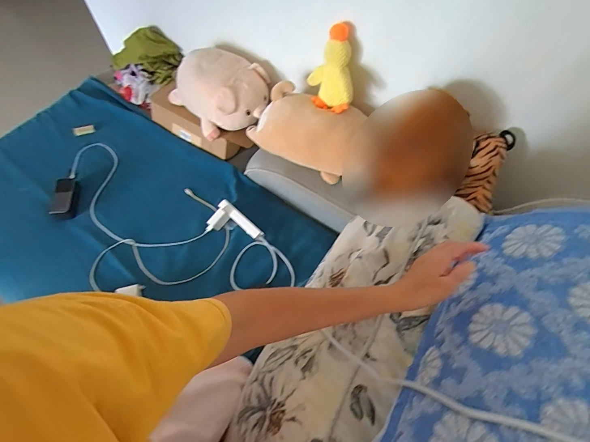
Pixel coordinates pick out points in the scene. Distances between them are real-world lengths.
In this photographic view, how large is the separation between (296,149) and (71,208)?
2.589ft

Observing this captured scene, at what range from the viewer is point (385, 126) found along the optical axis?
80.7cm

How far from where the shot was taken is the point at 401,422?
419 mm

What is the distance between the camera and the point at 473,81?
759 millimetres

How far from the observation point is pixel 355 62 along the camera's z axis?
83.6 cm

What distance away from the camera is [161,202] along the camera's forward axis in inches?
43.30

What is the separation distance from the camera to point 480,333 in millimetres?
417

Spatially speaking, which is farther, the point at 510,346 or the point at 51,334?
the point at 510,346

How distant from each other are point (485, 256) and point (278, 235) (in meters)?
0.654

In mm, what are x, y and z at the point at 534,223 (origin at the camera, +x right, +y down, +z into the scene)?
(387, 4, 490)

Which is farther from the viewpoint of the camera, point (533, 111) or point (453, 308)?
point (533, 111)

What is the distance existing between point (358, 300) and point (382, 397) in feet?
0.909

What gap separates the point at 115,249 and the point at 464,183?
104.1 cm

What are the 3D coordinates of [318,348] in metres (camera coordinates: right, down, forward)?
(0.049, 0.268, 0.638)

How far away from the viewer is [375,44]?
81.1cm

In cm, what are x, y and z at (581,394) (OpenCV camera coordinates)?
(31.0, 18.7, 32.8)

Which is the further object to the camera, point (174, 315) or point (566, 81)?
point (566, 81)

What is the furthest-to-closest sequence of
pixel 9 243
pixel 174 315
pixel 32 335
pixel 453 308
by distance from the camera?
pixel 9 243
pixel 453 308
pixel 174 315
pixel 32 335

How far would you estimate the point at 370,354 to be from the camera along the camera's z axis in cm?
58.3

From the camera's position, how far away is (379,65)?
847 millimetres

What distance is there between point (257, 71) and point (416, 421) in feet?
3.339

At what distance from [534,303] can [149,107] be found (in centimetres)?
138.0

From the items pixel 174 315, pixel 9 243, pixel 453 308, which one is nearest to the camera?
pixel 174 315
